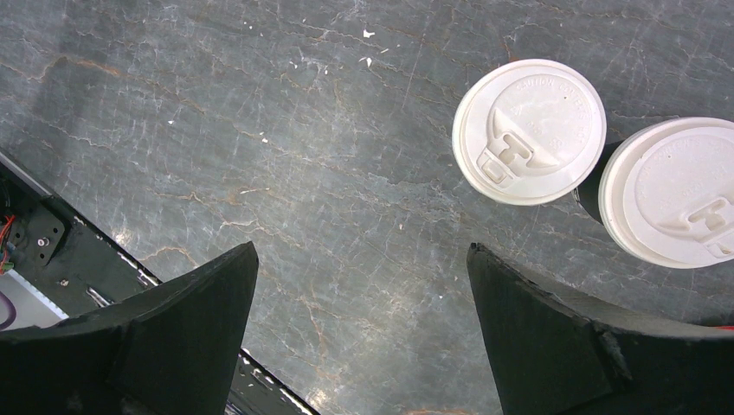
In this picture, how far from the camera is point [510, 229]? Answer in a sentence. It's roughly 345 mm from the lens.
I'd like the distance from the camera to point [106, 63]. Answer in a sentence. It's about 405 mm away.
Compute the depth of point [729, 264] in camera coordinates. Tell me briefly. Somewhere near 315 mm.
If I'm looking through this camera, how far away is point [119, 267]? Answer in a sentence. It's 436 mm away.
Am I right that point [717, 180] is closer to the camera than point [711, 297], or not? yep
